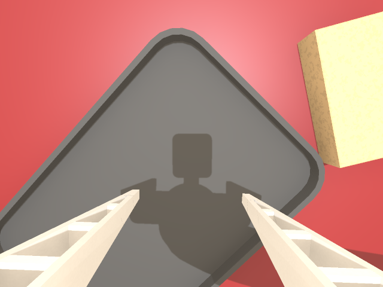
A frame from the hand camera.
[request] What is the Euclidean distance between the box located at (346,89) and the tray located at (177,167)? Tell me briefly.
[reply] They're about 0.159 meters apart.
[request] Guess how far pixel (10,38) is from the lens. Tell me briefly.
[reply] Its depth is about 0.192 meters.
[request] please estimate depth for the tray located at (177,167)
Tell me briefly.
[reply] Looks like 0.199 meters.
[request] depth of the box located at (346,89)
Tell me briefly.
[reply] Close to 0.163 meters.
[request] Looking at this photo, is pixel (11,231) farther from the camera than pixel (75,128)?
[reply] yes
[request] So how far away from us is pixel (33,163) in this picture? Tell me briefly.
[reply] The camera is 0.205 meters from pixel (33,163).
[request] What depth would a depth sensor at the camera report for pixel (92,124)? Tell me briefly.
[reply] 0.195 meters or so.
